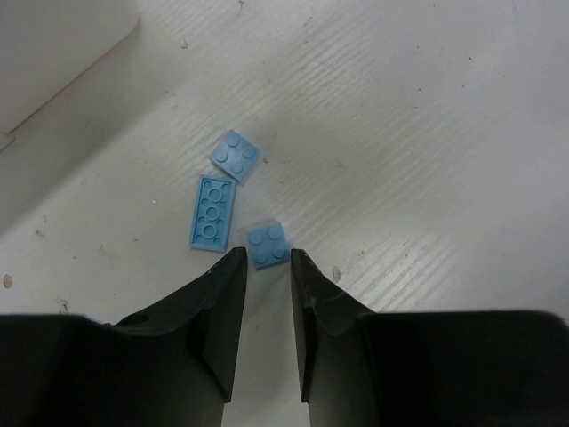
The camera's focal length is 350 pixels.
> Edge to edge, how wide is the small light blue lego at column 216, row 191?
17 millimeters
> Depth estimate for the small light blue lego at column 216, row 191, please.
153 millimeters
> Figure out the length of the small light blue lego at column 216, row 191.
32 millimeters
